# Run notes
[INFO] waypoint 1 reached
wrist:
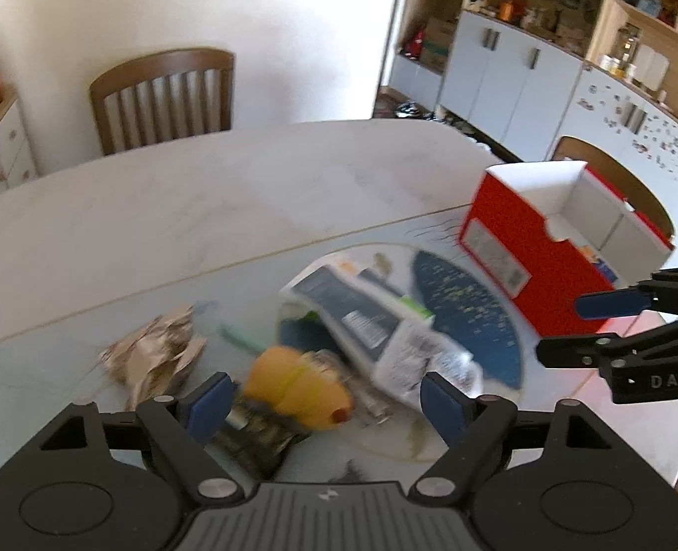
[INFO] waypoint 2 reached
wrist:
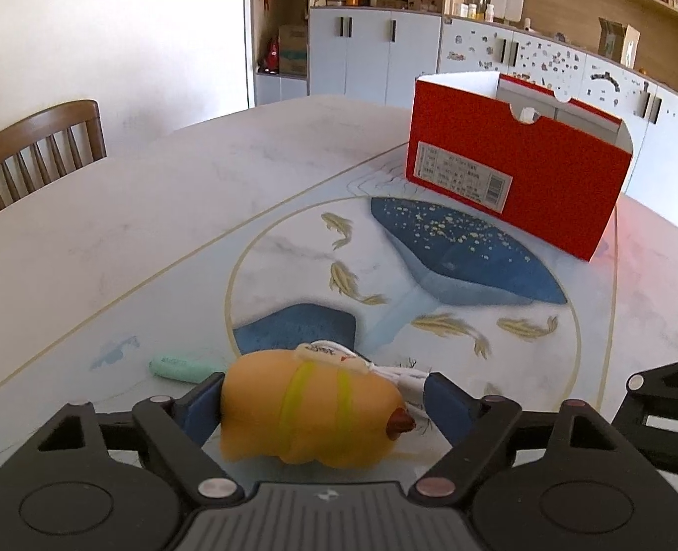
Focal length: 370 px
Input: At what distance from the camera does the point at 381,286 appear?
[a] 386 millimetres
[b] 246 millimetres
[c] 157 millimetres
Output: b
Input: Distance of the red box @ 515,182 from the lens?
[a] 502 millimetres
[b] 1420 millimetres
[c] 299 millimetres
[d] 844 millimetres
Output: c
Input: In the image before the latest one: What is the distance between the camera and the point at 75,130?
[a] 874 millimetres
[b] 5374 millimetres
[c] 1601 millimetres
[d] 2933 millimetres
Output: a
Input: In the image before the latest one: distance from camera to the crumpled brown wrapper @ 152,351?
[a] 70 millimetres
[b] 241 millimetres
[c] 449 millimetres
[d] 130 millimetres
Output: b
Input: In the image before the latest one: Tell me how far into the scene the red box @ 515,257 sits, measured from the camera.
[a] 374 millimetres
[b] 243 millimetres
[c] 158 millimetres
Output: a
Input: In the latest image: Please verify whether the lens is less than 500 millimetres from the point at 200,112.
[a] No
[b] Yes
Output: a
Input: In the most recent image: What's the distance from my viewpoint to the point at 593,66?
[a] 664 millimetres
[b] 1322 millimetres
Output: b
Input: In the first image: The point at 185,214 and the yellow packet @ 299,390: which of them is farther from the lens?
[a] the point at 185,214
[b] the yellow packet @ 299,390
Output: a
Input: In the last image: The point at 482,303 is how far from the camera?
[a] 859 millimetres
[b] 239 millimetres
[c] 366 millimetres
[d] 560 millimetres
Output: b
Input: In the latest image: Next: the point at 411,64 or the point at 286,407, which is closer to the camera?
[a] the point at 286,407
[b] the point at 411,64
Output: a
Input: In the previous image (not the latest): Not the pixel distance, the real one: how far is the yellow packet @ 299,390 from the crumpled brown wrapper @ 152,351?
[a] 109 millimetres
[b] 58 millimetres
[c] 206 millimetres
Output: a
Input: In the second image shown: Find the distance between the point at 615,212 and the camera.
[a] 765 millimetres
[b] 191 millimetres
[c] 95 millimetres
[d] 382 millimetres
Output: d
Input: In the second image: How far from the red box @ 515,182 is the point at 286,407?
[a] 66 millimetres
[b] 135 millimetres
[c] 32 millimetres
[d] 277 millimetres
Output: d
